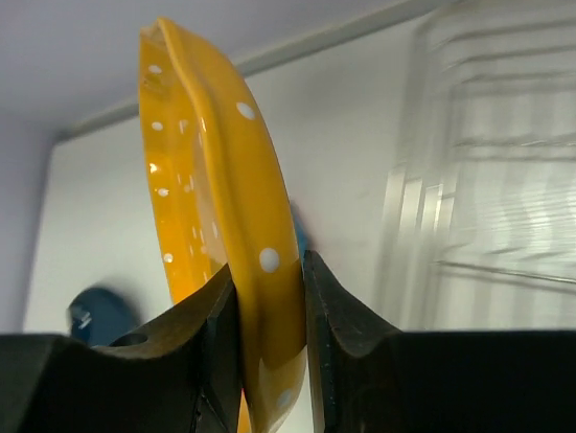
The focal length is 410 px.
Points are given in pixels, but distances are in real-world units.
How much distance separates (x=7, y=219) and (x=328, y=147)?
606mm

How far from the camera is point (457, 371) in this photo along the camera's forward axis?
32 millimetres

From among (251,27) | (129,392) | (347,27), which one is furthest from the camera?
(251,27)

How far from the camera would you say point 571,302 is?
315 millimetres

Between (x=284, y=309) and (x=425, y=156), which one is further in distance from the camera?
(x=425, y=156)

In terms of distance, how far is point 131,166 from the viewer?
2.157 feet

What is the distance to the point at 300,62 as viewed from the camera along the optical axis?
51.5 cm

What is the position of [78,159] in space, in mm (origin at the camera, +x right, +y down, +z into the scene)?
(-381, -104, 750)

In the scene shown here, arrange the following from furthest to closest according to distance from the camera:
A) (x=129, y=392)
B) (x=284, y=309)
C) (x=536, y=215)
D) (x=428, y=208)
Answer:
(x=428, y=208) > (x=536, y=215) > (x=284, y=309) > (x=129, y=392)

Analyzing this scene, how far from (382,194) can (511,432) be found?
39.9 cm

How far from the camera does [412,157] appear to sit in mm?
409

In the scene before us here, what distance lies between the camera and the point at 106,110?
750mm

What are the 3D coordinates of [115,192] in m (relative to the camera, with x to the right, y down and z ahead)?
(-0.277, -0.038, 0.664)

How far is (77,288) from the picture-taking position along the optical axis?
26.12 inches

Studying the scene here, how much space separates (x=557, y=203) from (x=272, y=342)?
316mm

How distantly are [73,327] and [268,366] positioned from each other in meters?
0.58

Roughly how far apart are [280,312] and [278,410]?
31mm

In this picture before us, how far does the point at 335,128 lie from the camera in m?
0.47

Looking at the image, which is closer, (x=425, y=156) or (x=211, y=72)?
(x=211, y=72)

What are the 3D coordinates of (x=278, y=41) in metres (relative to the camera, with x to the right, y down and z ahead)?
(-0.013, -0.239, 0.556)

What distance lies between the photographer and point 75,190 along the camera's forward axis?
73.0 centimetres

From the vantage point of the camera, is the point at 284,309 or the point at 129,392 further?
the point at 284,309

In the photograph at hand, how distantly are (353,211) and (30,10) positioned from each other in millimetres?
484
